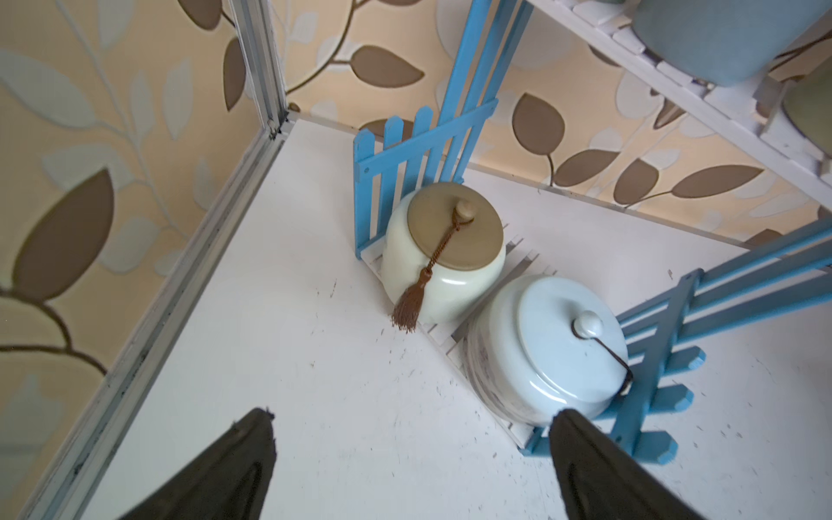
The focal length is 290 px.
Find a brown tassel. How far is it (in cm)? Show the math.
Location: (408, 306)
Edges: (399, 328), (466, 201)
Apparent span = √((466 − 399)² + (328 − 201)²) = 144 px
Physical span ≈ 14.6 cm
Depth = focal length × physical span / apparent span = 290 × 14.6 / 144 = 29.4 cm
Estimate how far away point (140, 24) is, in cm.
25.0
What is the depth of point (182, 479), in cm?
6.4
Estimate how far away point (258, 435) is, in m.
0.086
